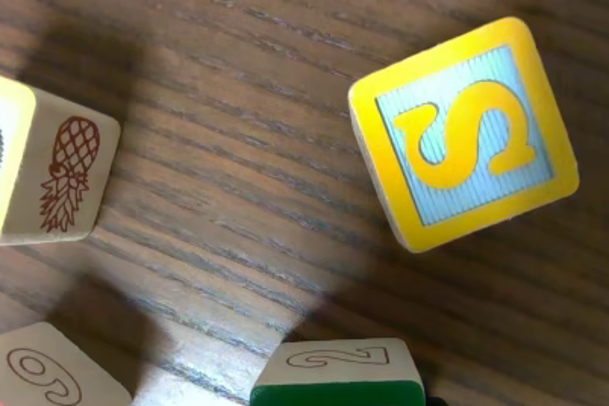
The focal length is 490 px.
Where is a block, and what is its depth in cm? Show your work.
Position in the image: (459, 129)
Opposite edges: (370, 170), (554, 100)
Size in pixels = √((554 − 370)² + (170 − 100)²) = 197 px
Real size ≈ 3.1 cm
Depth = focal length × real size ÷ size in pixels = 490 × 3.1 ÷ 197 = 7.7 cm
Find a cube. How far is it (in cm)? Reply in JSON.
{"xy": [338, 391], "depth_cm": 8.3}
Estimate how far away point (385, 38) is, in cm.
10.6
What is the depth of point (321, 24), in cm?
10.7
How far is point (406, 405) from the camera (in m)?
0.083
